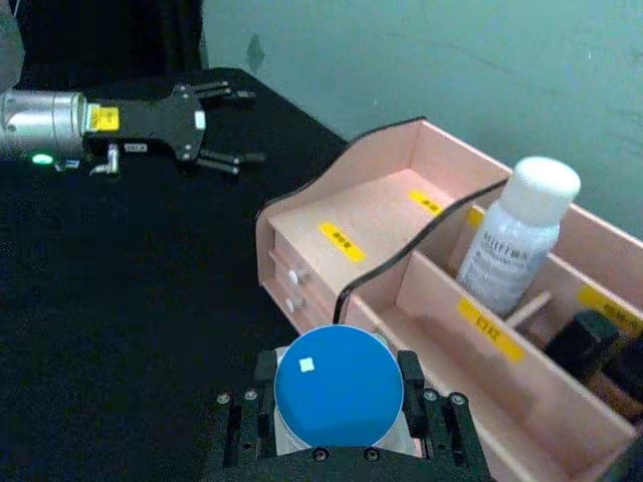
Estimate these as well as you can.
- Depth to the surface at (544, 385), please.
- Approximately 23.2 centimeters.
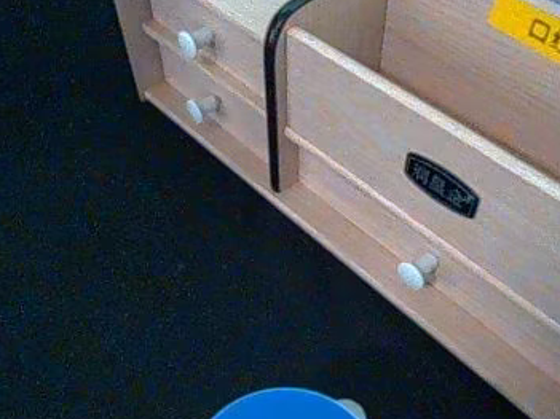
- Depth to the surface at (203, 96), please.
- Approximately 32.1 centimeters.
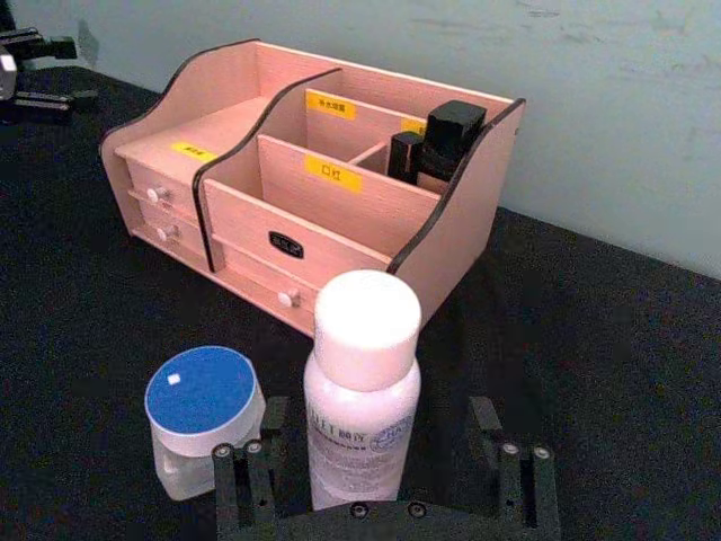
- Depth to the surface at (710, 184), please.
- Approximately 37.2 centimeters.
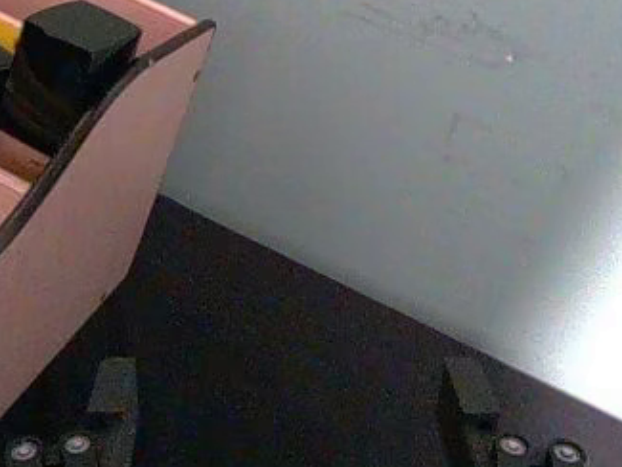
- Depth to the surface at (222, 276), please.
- Approximately 40.2 centimeters.
